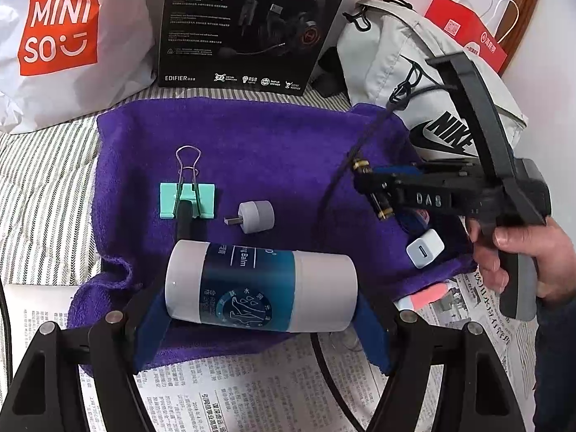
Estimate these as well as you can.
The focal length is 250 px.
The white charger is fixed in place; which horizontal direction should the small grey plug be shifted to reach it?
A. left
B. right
B
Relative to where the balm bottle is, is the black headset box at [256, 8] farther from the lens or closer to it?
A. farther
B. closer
A
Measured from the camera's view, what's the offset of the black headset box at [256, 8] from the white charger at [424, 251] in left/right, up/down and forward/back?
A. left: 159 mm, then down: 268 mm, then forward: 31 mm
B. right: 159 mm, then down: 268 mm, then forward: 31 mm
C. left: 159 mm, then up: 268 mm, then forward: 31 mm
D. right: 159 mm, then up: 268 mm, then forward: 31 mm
C
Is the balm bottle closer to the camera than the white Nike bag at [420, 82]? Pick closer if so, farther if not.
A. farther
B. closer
B
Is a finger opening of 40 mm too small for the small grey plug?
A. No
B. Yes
A
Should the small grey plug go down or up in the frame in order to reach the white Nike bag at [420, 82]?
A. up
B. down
A
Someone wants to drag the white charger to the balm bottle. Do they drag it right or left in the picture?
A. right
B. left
B
